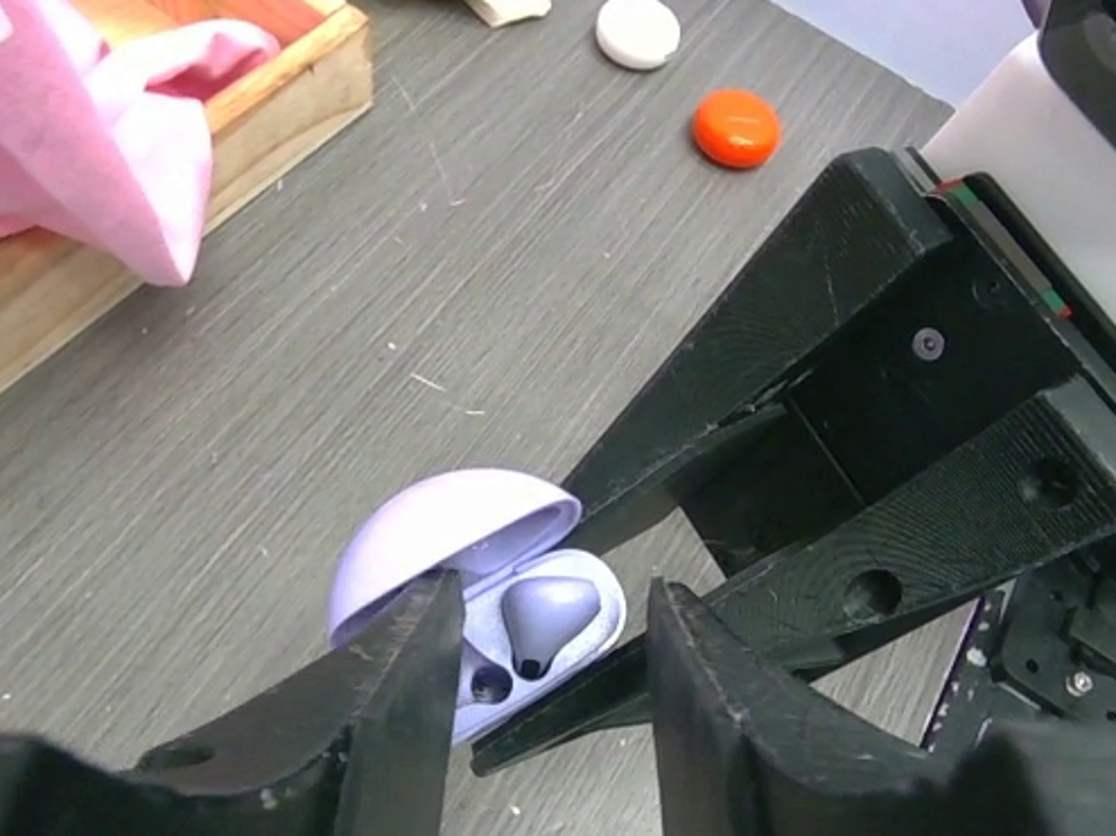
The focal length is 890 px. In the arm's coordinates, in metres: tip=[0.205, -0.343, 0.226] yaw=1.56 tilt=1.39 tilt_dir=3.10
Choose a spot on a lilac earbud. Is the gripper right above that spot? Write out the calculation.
Lilac earbud: at (545, 611)
Where the gripper would land: (462, 802)
Gap right in the image ~ -0.001 m
Gap up in the image ~ -0.003 m
Image right, in the arm's axes = (cos(yaw), sin(yaw)) = (cos(1.56), sin(1.56)) = (0.011, 1.000)
Image up, in the arm's axes = (-sin(yaw), cos(yaw)) = (-1.000, 0.011)
Move = gap right * image right + gap up * image up = -0.001 * (0.011, 1.000) + (-0.003) * (-1.000, 0.011) = (0.003, -0.001) m
Target = tip + move = (0.205, -0.343) + (0.003, -0.001) = (0.208, -0.344) m
Distance to move = sqrt(0.003**2 + (-0.001)**2) = 0.003 m
Lined up (within 0.02 m)? 0.003 < 0.02, so yes
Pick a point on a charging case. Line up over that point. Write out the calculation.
Charging case: at (480, 523)
Where the gripper would land: (462, 802)
Gap right in the image ~ -0.014 m (as if seen from straight overhead; perspective puts the point's pixel right of the landing spot)
Gap up in the image ~ 0.006 m
Image right, in the arm's axes = (cos(yaw), sin(yaw)) = (cos(1.56), sin(1.56)) = (0.011, 1.000)
Image up, in the arm's axes = (-sin(yaw), cos(yaw)) = (-1.000, 0.011)
Move = gap right * image right + gap up * image up = -0.014 * (0.011, 1.000) + 0.006 * (-1.000, 0.011) = (-0.006, -0.014) m
Target = tip + move = (0.205, -0.343) + (-0.006, -0.014) = (0.199, -0.357) m
Distance to move = sqrt((-0.006)**2 + (-0.014)**2) = 0.015 m
Lined up already (within 0.02 m)? 0.015 < 0.02, so yes
